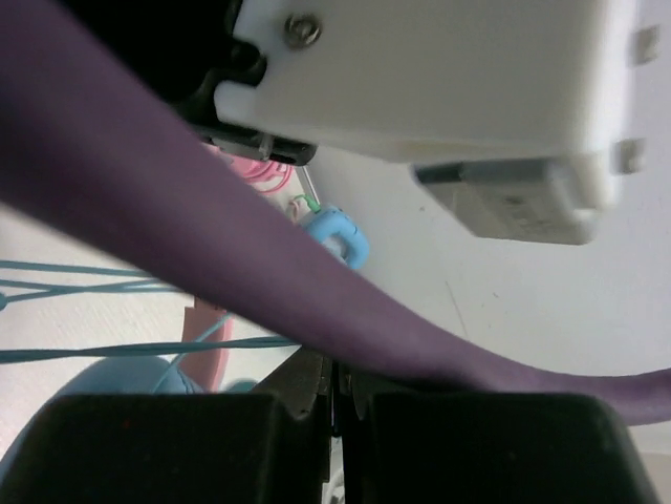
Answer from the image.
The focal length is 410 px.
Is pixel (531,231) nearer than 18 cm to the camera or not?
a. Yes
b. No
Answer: a.
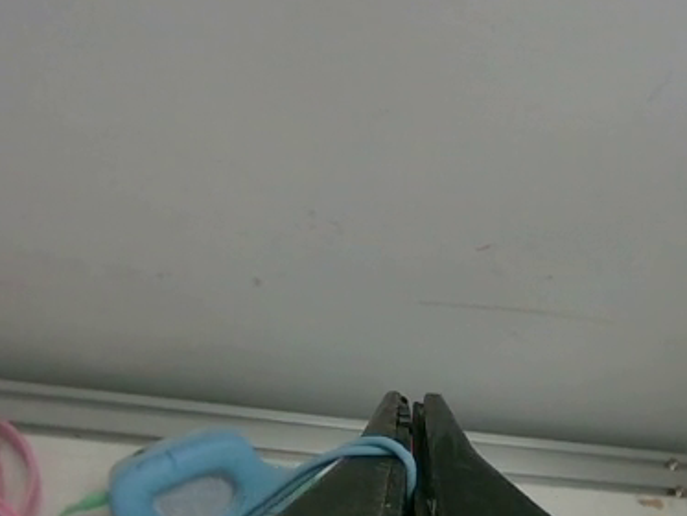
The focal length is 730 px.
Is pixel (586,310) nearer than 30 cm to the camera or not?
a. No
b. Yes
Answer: a.
